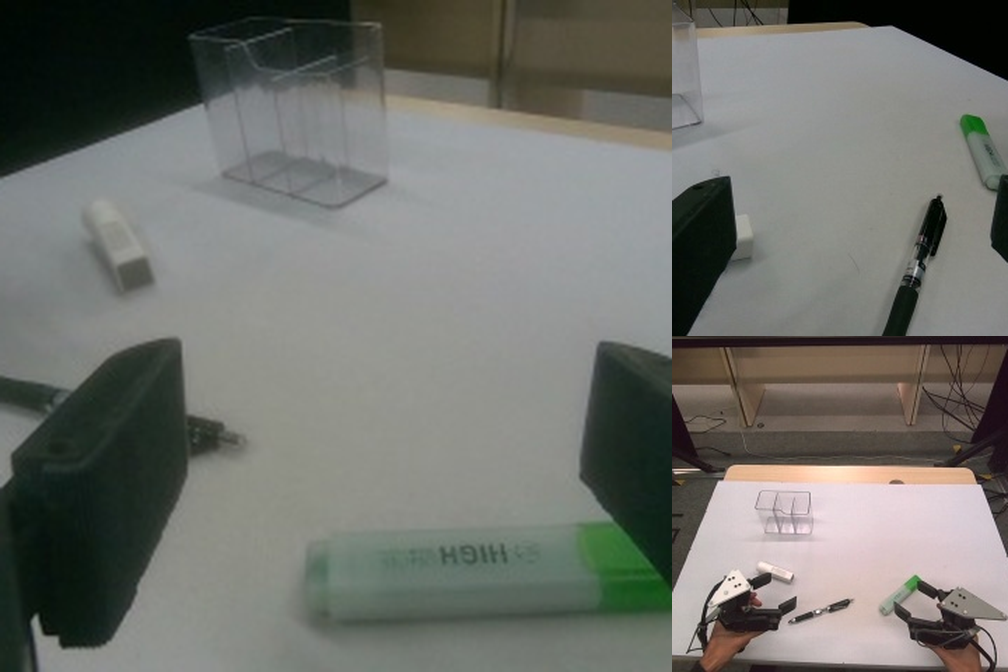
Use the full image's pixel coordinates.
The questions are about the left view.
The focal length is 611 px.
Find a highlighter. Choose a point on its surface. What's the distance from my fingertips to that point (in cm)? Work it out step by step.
Where the fingertips would meet: pixel (377, 371), depth ≈ 11.2 cm
Highlighter: pixel (466, 572), depth ≈ 17.0 cm
Forward = object depth − fingertip depth = 17.0 − 11.2 = 5.8 cm
Right of the fingertips ≈ 2.9 cm
Down from the fingertips ≈ 6.0 cm
Distance = √(forward² + right² + down²) = √(5.8² + 2.9² + 6.0²) = 8.8 cm
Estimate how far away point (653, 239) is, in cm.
33.2
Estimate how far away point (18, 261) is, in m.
0.388
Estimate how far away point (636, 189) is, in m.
0.383
